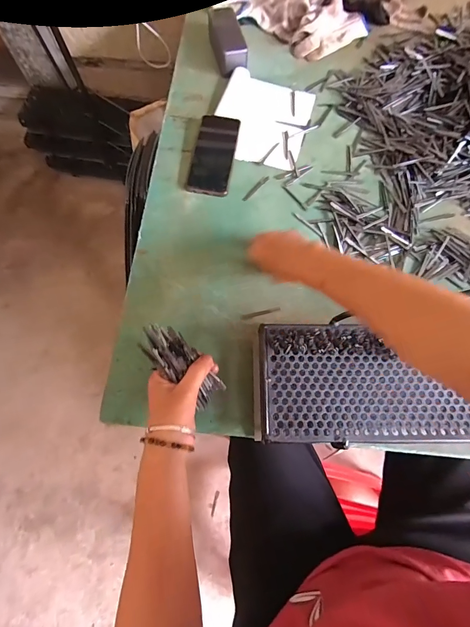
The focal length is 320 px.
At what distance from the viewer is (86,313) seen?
1161mm

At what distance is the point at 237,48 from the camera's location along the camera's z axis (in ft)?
2.112

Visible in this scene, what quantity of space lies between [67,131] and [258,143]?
37.26 inches

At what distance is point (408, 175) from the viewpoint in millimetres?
584

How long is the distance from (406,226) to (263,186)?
0.256m

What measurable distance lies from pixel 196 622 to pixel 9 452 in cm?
94.1

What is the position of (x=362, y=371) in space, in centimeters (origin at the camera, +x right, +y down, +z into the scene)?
(16.1, 7.4, 40.3)

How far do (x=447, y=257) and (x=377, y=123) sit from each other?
297 millimetres

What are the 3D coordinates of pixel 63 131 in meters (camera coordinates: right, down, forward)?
(-0.622, -0.661, 1.190)

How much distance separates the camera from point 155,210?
0.562m

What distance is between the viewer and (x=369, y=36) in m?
0.729

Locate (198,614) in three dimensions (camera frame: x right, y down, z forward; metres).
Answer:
(-0.036, 0.294, 0.307)

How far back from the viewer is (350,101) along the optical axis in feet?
2.114

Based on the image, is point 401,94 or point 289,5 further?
point 289,5

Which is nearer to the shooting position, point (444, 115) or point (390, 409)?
point (390, 409)

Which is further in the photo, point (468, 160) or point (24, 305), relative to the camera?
point (24, 305)

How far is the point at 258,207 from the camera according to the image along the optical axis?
1.858ft

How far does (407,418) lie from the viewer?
1.254ft

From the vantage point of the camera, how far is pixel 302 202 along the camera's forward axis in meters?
0.572

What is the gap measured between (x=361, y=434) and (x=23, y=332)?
1140mm

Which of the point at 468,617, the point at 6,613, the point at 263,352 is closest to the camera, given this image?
the point at 468,617

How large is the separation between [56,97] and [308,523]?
1.439 m

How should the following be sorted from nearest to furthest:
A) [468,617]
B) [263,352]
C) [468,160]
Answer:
[468,617] → [263,352] → [468,160]
